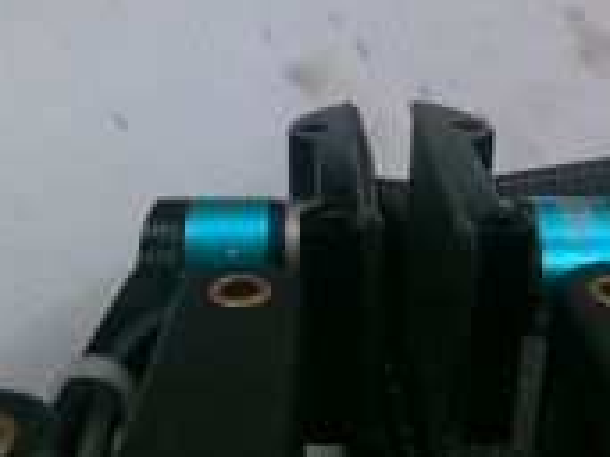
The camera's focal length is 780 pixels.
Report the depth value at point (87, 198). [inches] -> 5
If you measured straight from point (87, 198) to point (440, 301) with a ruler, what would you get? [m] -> 0.07
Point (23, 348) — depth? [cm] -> 12
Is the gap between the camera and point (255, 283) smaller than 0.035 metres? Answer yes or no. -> no
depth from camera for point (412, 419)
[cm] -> 10
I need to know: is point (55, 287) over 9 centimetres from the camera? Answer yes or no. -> yes
